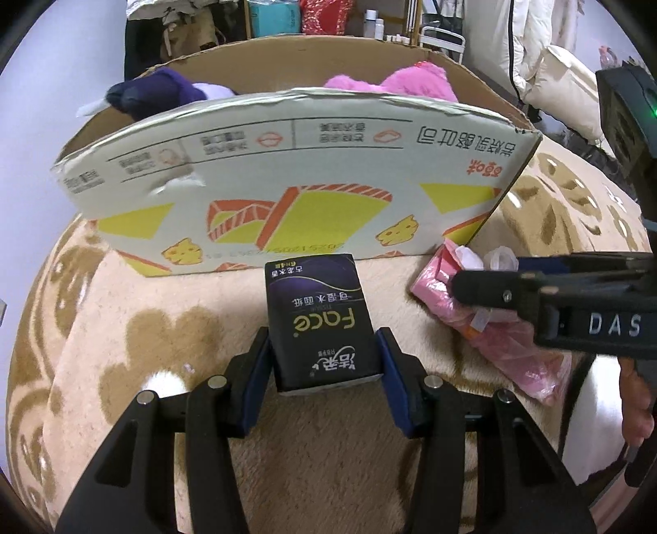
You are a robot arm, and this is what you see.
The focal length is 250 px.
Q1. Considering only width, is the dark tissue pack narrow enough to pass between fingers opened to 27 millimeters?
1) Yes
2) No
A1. 2

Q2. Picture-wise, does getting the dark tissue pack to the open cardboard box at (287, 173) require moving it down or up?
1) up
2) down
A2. 1

